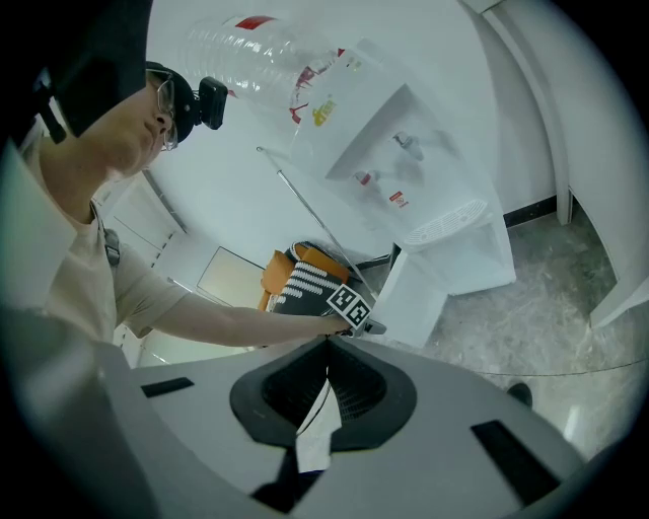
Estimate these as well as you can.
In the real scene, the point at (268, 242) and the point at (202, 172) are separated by ninety-three centimetres, point to point.
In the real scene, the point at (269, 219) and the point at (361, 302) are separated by one hundred ten centimetres, point to point.
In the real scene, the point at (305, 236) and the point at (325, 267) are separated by thirty centimetres, point to point.
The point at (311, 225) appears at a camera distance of one hundred five centimetres.
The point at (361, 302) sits thirty-five centimetres from the camera.
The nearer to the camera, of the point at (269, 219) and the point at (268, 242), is the point at (269, 219).
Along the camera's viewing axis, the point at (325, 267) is one hundred thirteen centimetres out.
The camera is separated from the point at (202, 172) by eighty-nine centimetres.
